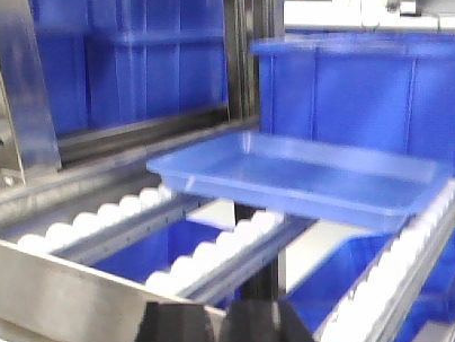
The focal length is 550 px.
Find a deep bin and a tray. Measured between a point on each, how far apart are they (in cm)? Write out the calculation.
Deep bin: pixel (440, 103), depth ≈ 70.8 cm
Tray: pixel (353, 185), depth ≈ 67.1 cm
Difference across the image ≈ 16.1 cm
Depth difference = 70.8 − 67.1 = 3.7 cm
Total distance = √(difference across the image² + depth difference²) = √(16.1² + 3.7²) = 16.5 cm
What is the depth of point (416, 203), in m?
0.551
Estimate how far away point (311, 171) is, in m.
0.732
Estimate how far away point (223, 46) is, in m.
1.090
